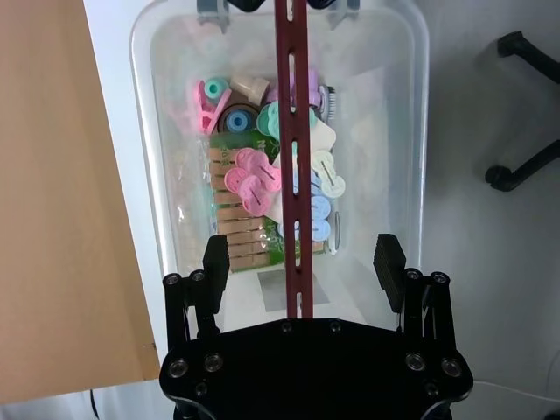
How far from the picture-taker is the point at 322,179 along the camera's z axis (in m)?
0.345

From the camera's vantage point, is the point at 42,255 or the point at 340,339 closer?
the point at 340,339

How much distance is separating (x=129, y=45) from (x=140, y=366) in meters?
0.397

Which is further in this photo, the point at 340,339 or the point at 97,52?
the point at 97,52

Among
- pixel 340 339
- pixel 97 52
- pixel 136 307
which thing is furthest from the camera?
pixel 136 307

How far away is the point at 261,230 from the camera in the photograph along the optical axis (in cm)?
35.7

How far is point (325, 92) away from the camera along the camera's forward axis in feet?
1.136

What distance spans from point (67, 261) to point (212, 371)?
0.394 meters

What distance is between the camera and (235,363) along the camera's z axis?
109 millimetres

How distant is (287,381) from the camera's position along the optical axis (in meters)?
0.103

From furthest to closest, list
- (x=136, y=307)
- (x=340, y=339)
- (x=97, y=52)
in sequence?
1. (x=136, y=307)
2. (x=97, y=52)
3. (x=340, y=339)

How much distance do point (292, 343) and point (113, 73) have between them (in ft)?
1.124

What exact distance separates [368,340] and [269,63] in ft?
1.029

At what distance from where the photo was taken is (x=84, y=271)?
0.425 m

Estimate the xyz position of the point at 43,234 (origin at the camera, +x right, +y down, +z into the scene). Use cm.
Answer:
(-28.2, 3.0, 40.8)

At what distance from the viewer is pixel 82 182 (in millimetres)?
399

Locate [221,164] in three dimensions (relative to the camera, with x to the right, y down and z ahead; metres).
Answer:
(-0.056, -0.045, 0.342)

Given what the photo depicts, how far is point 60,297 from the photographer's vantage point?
1.407 feet

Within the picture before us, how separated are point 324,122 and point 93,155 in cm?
26.5

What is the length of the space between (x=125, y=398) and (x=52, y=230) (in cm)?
38.8

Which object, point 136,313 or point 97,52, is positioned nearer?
point 97,52

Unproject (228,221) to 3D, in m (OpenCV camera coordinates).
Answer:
(-0.050, 0.012, 0.349)

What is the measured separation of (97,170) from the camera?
0.398 meters
